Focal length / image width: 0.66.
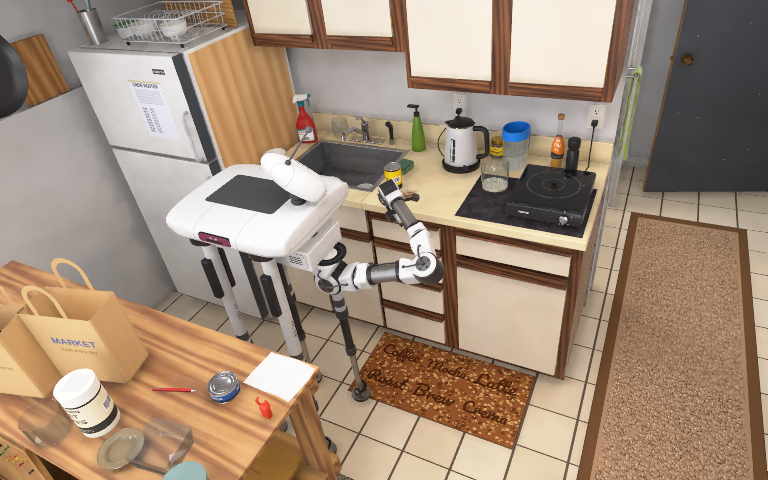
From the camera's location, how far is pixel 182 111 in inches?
86.94

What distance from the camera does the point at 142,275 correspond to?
3.10 m

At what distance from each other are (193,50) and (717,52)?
9.658 ft

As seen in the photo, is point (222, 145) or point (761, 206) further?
point (761, 206)

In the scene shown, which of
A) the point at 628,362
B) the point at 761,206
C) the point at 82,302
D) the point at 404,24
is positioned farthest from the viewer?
the point at 761,206

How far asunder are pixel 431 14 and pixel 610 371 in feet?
6.03

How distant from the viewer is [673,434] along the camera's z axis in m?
2.20

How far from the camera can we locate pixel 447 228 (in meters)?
2.18

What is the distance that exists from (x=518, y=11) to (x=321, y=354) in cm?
190.8

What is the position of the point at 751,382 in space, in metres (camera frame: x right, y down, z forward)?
(1.692, 0.656, 2.358)

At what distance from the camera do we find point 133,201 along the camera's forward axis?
2944 mm

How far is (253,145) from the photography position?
2.58 metres

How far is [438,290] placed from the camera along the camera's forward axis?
2.38 metres

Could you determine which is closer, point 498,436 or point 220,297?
point 220,297

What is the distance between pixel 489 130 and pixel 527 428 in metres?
1.39

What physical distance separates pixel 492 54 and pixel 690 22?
1.81 metres

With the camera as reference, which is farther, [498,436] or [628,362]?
[628,362]

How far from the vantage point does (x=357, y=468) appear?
2231 millimetres

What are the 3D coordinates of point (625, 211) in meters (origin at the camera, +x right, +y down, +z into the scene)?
(1.663, -0.196, 3.527)

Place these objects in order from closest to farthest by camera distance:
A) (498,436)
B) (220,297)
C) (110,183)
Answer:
(220,297) → (498,436) → (110,183)

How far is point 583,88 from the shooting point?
72.15 inches

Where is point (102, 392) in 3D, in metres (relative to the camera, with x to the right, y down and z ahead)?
(-0.761, 0.412, 1.384)

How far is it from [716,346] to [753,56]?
1770mm
